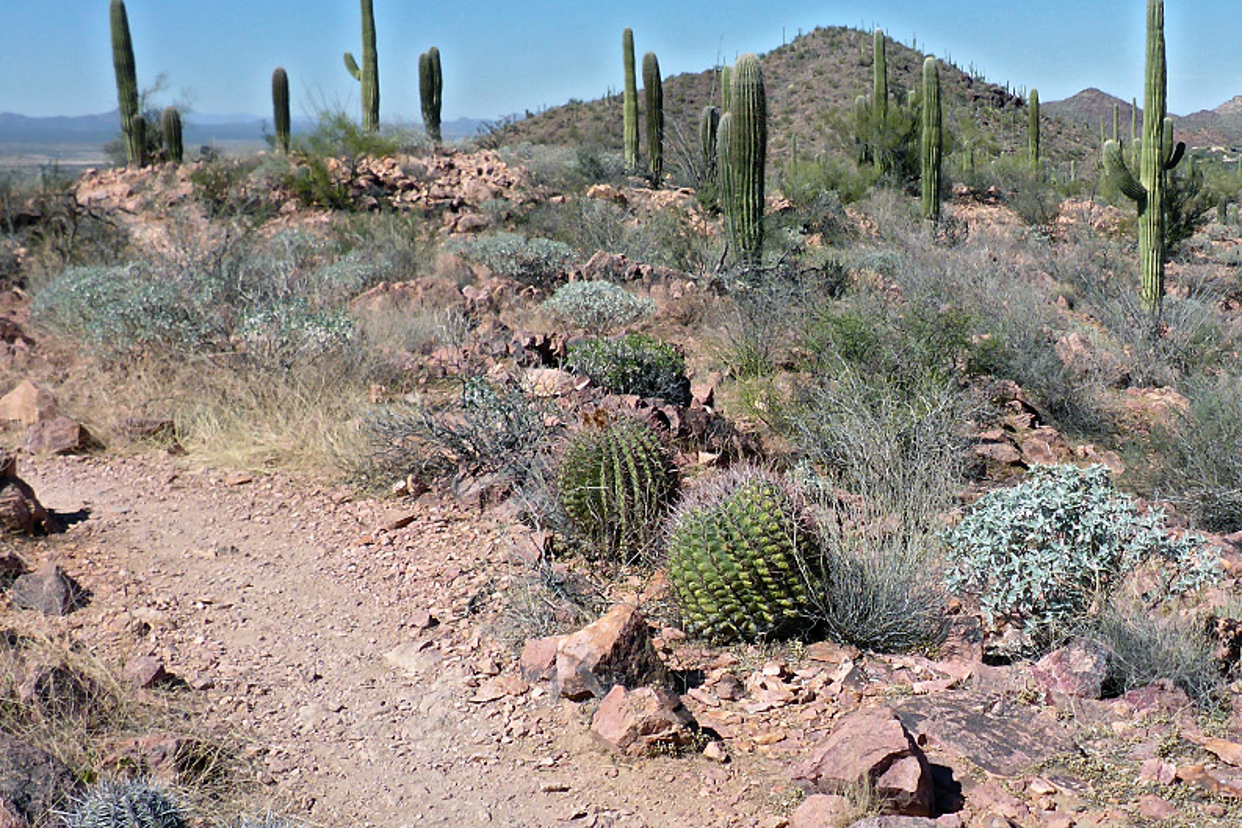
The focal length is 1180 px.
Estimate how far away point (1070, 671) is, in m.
5.016
